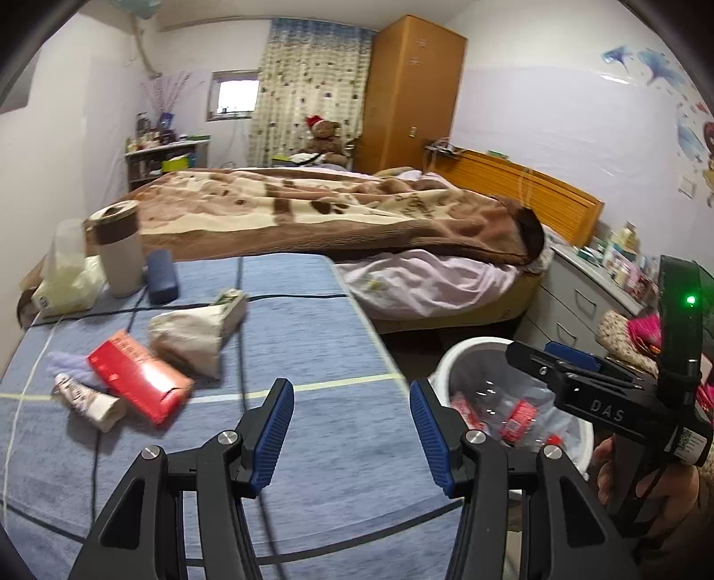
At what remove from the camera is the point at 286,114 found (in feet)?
6.488

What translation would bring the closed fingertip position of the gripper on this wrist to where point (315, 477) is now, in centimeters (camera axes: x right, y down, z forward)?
(-3.0, 9.4, 5.7)

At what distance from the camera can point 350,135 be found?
7.225 feet

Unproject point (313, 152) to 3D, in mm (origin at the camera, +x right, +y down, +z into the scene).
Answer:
(-369, -1470, 2192)

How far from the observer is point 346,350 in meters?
0.309

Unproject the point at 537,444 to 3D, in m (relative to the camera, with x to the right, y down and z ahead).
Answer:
(0.270, 0.194, 0.305)

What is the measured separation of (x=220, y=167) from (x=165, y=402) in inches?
104.31

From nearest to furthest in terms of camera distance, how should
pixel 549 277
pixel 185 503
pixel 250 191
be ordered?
pixel 185 503 → pixel 549 277 → pixel 250 191

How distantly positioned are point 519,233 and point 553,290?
0.764 ft

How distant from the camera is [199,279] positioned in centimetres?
37.4

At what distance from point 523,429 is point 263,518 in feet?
1.048

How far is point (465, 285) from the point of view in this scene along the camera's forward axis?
0.695 metres

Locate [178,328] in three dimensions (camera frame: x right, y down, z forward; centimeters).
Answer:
(-17.0, 1.5, 22.7)

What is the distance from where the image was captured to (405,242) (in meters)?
0.676

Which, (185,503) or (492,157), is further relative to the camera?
(492,157)

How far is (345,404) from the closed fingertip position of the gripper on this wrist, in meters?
0.130

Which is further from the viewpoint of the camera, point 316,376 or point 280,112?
point 280,112

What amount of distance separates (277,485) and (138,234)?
38.5 cm

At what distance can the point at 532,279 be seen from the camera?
2.686 ft

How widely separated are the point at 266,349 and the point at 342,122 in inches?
102.47

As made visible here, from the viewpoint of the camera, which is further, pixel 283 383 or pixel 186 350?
pixel 186 350

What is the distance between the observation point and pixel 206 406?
21.7cm

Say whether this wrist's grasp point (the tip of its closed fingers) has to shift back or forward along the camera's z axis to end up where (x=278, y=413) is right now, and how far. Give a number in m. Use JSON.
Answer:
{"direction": "back", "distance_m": 0.037}

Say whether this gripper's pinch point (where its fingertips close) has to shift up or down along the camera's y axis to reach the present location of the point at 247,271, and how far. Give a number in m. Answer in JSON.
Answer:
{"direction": "up", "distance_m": 0.101}

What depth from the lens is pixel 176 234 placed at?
600mm

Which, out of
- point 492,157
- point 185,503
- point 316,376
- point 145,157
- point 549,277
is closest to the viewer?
point 185,503

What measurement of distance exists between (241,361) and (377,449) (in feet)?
0.534
